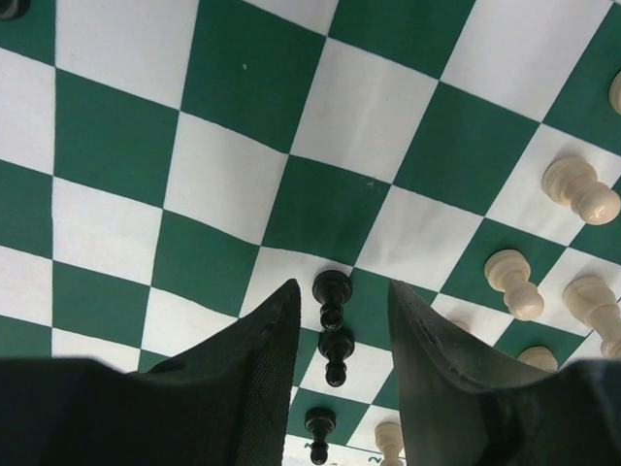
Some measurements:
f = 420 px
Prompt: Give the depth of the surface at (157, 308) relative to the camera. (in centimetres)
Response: 18 centimetres

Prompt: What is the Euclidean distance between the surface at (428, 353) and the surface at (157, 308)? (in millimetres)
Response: 131 millimetres

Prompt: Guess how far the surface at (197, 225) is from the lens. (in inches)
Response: 6 inches

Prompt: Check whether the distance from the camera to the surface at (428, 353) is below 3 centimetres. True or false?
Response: False

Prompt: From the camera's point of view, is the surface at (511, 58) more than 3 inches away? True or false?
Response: True

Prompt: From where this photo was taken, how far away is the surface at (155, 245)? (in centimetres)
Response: 16 centimetres

